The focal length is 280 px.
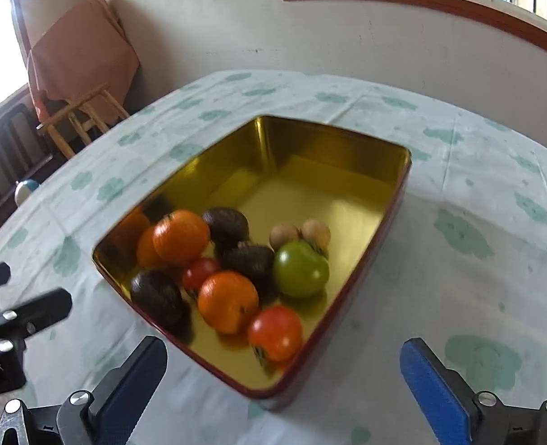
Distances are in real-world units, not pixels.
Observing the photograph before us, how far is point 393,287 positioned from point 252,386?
0.12m

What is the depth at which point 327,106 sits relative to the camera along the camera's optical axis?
425 millimetres

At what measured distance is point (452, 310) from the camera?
6.45 inches

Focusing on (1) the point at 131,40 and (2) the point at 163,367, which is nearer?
(2) the point at 163,367

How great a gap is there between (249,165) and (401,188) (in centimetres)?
17.4

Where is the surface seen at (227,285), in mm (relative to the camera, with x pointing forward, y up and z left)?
(163, -37, 28)

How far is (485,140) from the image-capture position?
336 mm

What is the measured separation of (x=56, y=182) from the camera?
0.40 m

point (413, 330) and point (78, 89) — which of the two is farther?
point (78, 89)

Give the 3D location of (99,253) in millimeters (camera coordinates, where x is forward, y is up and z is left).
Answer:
(187, -20, 137)

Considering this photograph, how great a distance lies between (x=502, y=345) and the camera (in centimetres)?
13.5

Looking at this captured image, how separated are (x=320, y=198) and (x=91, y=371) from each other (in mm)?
251

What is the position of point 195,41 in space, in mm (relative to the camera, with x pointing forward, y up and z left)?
(1339, 1079, 455)

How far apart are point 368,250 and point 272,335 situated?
2.85 inches

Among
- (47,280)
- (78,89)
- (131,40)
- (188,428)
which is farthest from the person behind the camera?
(131,40)

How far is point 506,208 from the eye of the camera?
23.0 cm

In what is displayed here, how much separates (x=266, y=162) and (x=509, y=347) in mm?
299

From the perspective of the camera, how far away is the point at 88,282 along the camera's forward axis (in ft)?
0.73

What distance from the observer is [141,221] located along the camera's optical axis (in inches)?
8.63

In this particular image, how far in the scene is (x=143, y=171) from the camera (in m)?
0.35

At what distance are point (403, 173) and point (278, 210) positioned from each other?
0.12m

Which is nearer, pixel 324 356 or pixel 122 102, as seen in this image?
pixel 324 356

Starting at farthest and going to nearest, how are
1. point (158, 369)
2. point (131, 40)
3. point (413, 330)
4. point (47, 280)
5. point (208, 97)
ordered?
point (131, 40) > point (208, 97) > point (47, 280) > point (413, 330) > point (158, 369)
